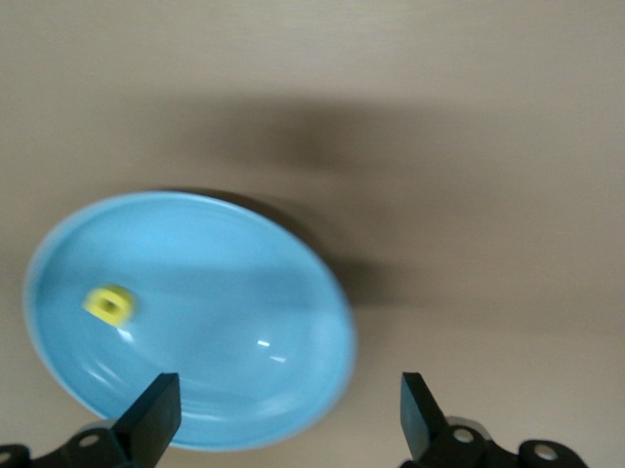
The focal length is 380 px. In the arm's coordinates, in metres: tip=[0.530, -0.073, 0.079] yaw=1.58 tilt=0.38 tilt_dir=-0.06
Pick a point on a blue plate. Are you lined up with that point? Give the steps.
Blue plate: at (241, 312)
Where the gripper would land: (301, 282)
Error right in the picture ≈ -0.040 m
Error up in the picture ≈ -0.026 m
Picture right, in the arm's axes = (cos(yaw), sin(yaw)) = (cos(1.58), sin(1.58)) = (-0.009, 1.000)
Picture up, in the arm's axes = (-sin(yaw), cos(yaw)) = (-1.000, -0.009)
Move = error right × picture right + error up × picture up = -0.040 × (-0.009, 1.000) + (-0.026) × (-1.000, -0.009) = (0.026, -0.040) m
Goal = tip + move = (0.530, -0.073) + (0.026, -0.040) = (0.556, -0.113) m
Distance to move = √(0.026² + (-0.040)²) = 0.048 m
Lined up (within 0.02 m)? 0.048 ≥ 0.02, so no
